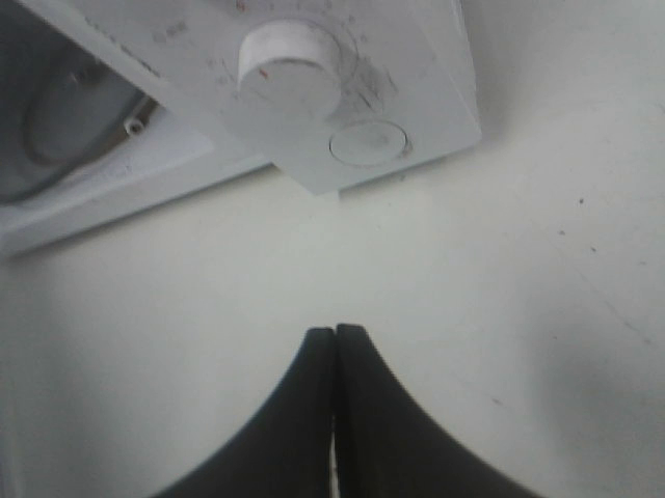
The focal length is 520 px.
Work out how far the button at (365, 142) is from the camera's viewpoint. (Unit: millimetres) 237
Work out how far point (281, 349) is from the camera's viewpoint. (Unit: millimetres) 272
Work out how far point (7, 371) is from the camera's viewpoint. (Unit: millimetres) 382
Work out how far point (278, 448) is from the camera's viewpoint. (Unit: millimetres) 70
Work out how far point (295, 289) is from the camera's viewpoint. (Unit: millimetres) 283
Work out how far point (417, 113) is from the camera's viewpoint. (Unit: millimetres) 221
